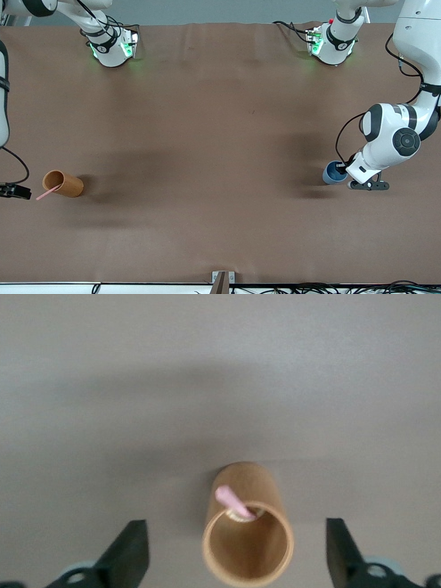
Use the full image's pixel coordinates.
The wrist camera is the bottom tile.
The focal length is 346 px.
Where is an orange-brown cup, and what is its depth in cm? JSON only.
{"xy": [248, 540], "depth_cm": 38.8}
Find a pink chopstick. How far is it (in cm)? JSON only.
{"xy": [235, 503], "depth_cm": 31.0}
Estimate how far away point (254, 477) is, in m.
0.370
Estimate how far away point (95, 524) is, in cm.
42.4
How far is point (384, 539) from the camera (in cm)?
45.0
